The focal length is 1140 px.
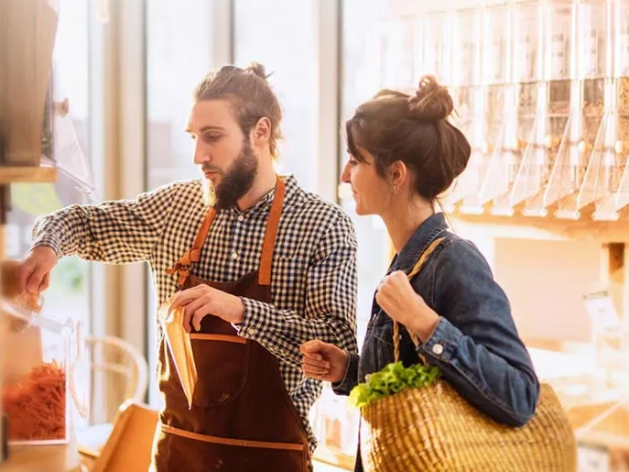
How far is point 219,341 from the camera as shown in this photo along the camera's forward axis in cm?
268

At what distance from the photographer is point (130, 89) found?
5822 millimetres

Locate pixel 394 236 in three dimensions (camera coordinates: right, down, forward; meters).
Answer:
(0.17, 0.00, 2.39)

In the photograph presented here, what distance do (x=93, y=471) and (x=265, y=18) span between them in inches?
95.6

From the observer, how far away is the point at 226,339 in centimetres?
268

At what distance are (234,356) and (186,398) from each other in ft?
0.54

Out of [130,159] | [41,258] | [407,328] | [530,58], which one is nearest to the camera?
[407,328]

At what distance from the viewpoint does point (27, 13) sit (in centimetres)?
165

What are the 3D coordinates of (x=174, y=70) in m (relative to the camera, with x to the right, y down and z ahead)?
(-0.71, -0.84, 5.79)

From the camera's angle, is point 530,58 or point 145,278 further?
point 145,278

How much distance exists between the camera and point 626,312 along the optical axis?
2594mm

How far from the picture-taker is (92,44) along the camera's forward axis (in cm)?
585

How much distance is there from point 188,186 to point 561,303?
127 centimetres

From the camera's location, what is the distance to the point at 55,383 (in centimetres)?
185

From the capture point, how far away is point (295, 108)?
200 inches

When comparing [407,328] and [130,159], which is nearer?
[407,328]

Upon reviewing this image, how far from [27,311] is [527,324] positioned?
214 centimetres

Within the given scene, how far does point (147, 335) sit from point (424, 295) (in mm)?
3880

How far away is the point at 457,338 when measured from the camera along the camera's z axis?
2030mm

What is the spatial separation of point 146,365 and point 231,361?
2924mm

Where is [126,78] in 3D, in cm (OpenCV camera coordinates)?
(-96, -80, 581)

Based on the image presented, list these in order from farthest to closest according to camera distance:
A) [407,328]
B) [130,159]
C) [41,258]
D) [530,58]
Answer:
[130,159], [530,58], [41,258], [407,328]

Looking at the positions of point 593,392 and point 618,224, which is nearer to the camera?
point 593,392
